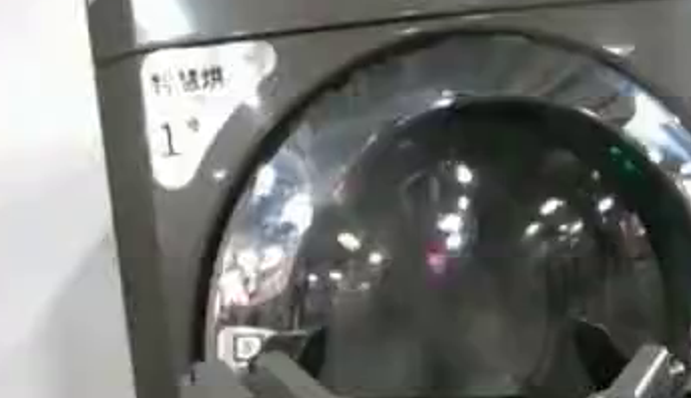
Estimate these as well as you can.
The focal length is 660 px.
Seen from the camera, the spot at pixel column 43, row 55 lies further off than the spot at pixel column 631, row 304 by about 68.3cm.
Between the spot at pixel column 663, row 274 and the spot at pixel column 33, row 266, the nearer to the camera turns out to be the spot at pixel column 663, row 274.
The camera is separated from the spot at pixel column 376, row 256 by 61.4cm.
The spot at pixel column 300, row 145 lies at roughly 59.7cm from the camera.
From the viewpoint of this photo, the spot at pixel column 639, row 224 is 62.9cm away.
